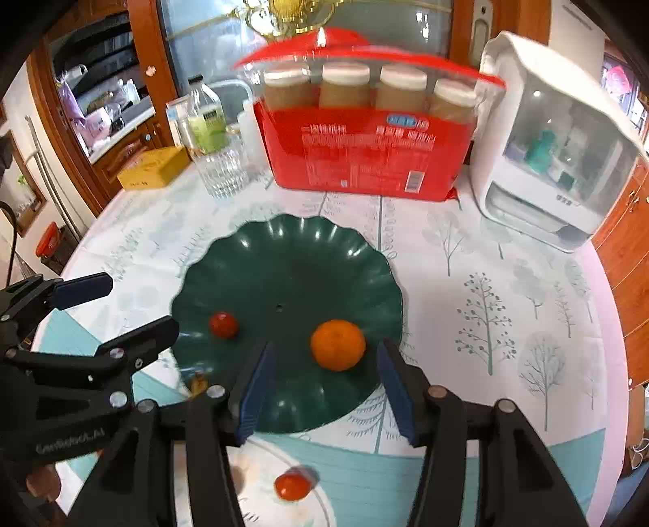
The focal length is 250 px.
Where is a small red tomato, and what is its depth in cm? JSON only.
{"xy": [223, 325], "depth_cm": 22.4}
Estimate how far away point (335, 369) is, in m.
0.20
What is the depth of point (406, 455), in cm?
17.4
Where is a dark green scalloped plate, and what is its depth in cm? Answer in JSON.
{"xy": [292, 251], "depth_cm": 29.1}
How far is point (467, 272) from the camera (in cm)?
27.6
